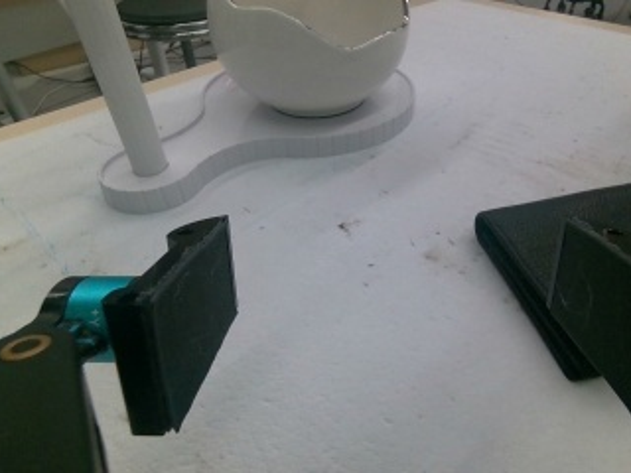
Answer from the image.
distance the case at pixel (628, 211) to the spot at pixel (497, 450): 5.8 in.
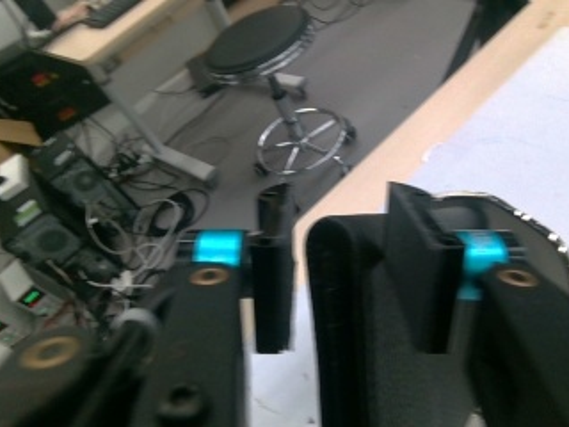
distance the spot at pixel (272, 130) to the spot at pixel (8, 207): 38.0 in.
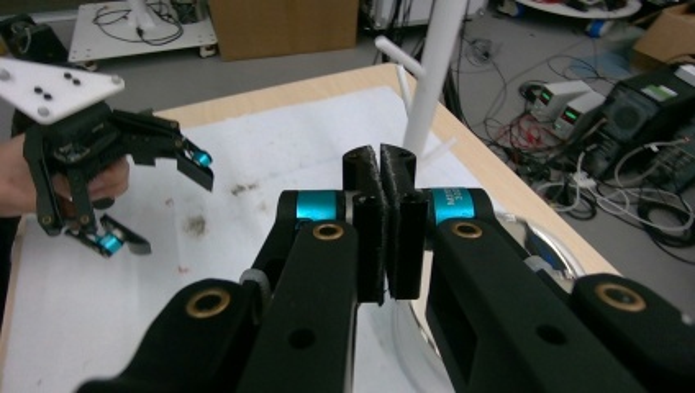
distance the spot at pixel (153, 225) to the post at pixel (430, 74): 12.7 in.
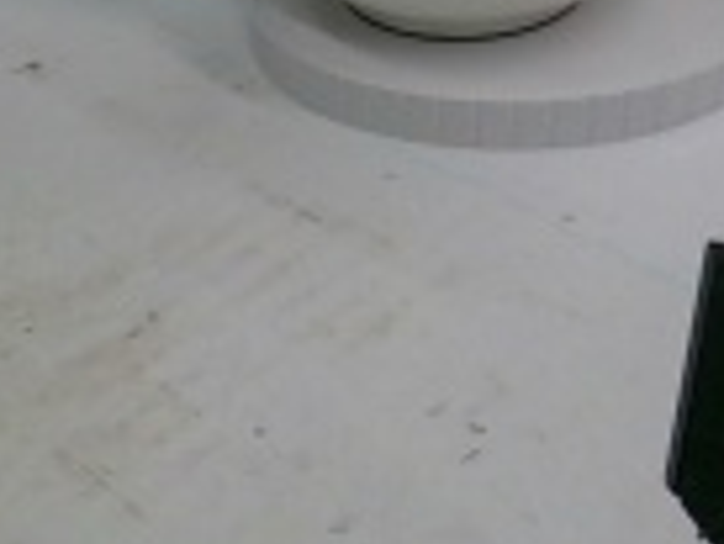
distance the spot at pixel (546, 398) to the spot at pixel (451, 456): 1.0 in.
